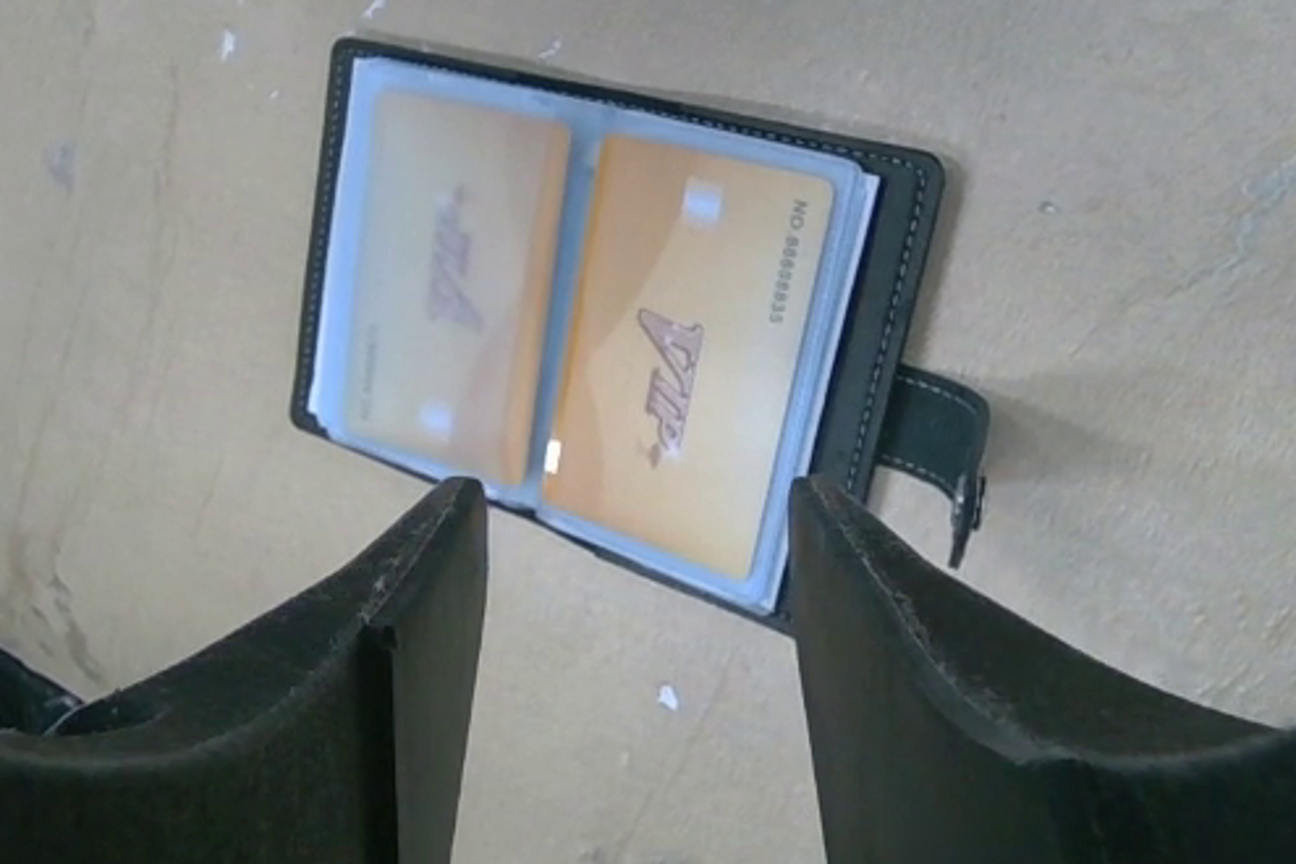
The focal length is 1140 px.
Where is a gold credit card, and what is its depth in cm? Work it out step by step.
Location: (705, 221)
Edge pixels: (639, 538), (722, 154)
Apparent span = √((722 - 639)² + (538 - 154)²) = 393 px
Real span ≈ 8.5 cm
Depth = focal length · real span / apparent span = 1140 · 8.5 / 393 = 24.7 cm
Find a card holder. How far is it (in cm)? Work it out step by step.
Location: (621, 265)
Edge pixels: (601, 553), (693, 107)
Apparent span = √((693 - 601)² + (553 - 107)²) = 455 px
Real span ≈ 10.1 cm
Depth = focal length · real span / apparent span = 1140 · 10.1 / 455 = 25.3 cm
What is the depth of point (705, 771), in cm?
26.5
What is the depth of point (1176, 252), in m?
0.202
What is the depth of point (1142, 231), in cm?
20.4
